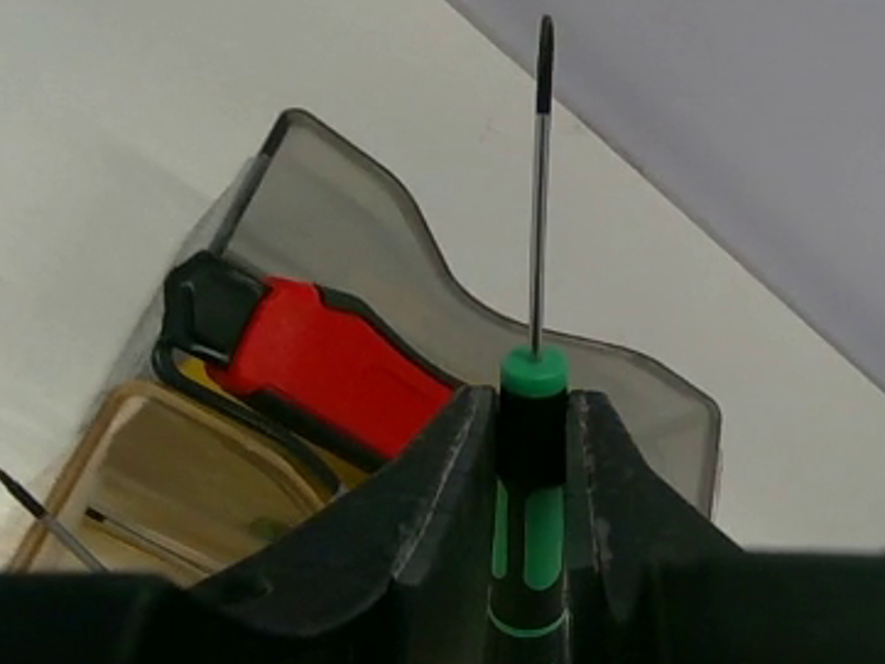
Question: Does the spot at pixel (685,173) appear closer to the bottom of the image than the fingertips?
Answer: No.

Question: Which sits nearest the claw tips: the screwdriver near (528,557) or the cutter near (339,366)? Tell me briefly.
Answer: The answer is the screwdriver.

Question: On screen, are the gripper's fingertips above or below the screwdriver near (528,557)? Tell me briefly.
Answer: In the image, the gripper's fingertips are above the screwdriver near (528,557).

